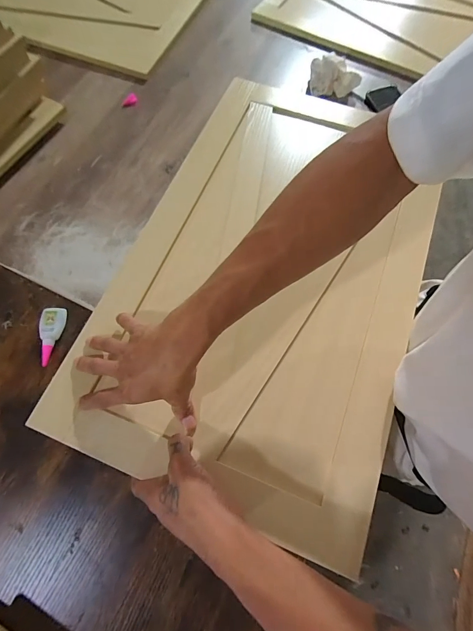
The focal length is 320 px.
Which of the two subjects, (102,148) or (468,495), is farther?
(102,148)

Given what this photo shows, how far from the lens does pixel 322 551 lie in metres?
0.315

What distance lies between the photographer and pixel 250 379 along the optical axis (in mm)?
378

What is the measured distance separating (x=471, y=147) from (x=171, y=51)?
33.76 inches

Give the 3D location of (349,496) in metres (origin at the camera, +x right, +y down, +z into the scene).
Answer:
(0.119, 0.192, 0.337)

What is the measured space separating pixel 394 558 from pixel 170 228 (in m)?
1.349

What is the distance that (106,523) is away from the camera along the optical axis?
1.404 feet

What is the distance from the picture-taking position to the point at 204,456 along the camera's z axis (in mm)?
346

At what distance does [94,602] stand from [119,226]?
23.03 inches

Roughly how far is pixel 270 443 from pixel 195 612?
253 millimetres

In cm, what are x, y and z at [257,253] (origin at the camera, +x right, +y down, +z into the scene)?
(1.7, -5.0, 26.1)

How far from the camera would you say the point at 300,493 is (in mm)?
340

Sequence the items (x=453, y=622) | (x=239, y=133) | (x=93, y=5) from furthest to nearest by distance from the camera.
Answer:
(x=453, y=622), (x=93, y=5), (x=239, y=133)

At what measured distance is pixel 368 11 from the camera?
91.0 cm

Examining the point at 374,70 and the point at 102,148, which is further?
the point at 374,70

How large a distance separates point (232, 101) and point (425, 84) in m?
0.410

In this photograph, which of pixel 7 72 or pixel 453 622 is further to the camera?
pixel 453 622

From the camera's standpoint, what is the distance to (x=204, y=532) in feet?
0.840

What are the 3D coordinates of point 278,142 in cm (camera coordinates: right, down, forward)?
(6.8, -28.1, 52.5)

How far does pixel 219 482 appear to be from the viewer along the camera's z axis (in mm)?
335

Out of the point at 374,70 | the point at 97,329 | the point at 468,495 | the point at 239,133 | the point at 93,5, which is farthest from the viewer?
the point at 93,5

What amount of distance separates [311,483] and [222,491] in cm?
9.7

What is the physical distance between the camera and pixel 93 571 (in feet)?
1.336
